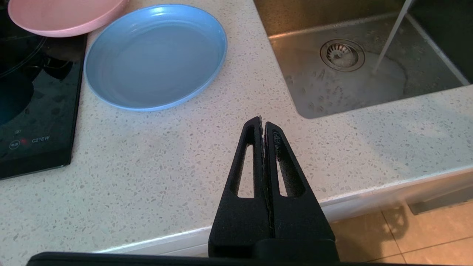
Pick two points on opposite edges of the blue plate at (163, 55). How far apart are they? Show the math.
Real size ~ 20.6 cm
Edge pixels: (85, 76), (226, 39)
Apparent size = sqrt((226 - 85)**2 + (76 - 39)**2) = 146 px
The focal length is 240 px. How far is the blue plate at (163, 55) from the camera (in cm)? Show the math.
Distance = focal length * real size / apparent size = 240 * 20.6 / 146 = 33.9 cm
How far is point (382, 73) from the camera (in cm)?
57.8
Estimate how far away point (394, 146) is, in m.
0.27
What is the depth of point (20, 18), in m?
0.40
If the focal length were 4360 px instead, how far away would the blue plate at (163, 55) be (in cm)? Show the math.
Distance = focal length * real size / apparent size = 4360 * 20.6 / 146 = 615.2 cm
